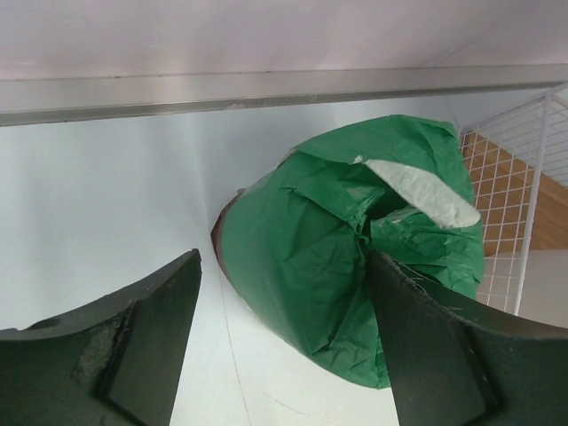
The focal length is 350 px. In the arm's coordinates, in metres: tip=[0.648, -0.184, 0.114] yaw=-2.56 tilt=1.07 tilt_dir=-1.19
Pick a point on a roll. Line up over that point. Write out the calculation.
Roll: at (328, 249)
Spot straight below the gripper: (282, 256)
Gap right in the image ≈ 0.007 m
Gap up in the image ≈ 0.001 m
Image right, in the arm's axes = (cos(yaw), sin(yaw)) = (cos(-2.56), sin(-2.56)) = (-0.836, -0.549)
Image up, in the arm's axes = (-sin(yaw), cos(yaw)) = (0.549, -0.836)
Move = gap right × image right + gap up × image up = 0.007 × (-0.836, -0.549) + 0.001 × (0.549, -0.836) = (-0.005, -0.005) m
Goal = tip + move = (0.648, -0.184) + (-0.005, -0.005) = (0.643, -0.189) m
Distance to move = √((-0.005)² + (-0.005)²) = 0.007 m
Lined up already (within 0.02 m)? 0.007 < 0.02, so yes
